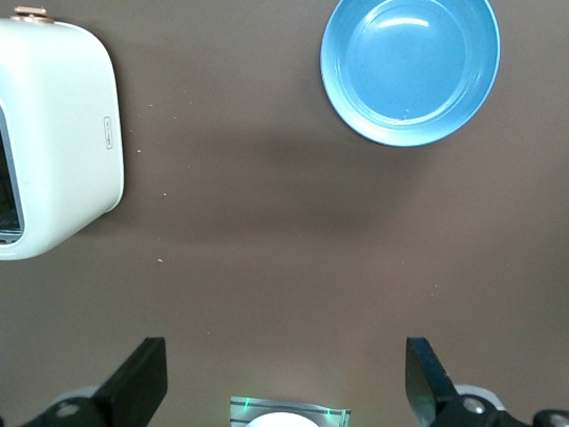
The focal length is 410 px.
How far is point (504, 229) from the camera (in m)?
0.544
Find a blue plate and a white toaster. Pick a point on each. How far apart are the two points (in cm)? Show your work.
Blue plate: pixel (411, 45), depth ~ 46.7 cm
White toaster: pixel (47, 125), depth ~ 36.9 cm
Offset in the image plane ~ 37.1 cm
Depth offset = 46.7 - 36.9 = 9.8 cm
Distance = sqrt(offset in the image plane**2 + depth offset**2) = sqrt(37.1**2 + 9.8**2) = 38.4 cm
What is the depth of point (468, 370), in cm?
62.3
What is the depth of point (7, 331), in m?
0.622
